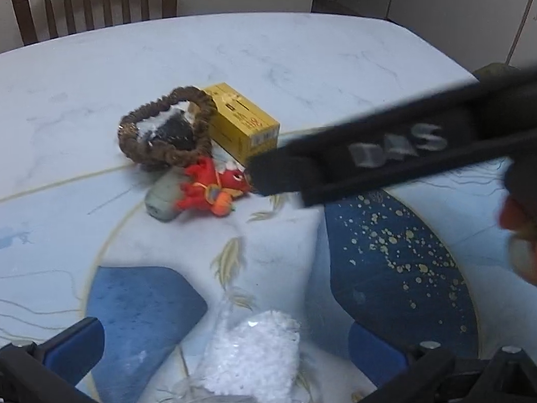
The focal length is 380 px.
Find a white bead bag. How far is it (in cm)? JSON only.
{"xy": [252, 362], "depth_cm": 16.7}
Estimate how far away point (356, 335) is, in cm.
12.8
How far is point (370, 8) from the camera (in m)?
2.254
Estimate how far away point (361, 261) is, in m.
0.230
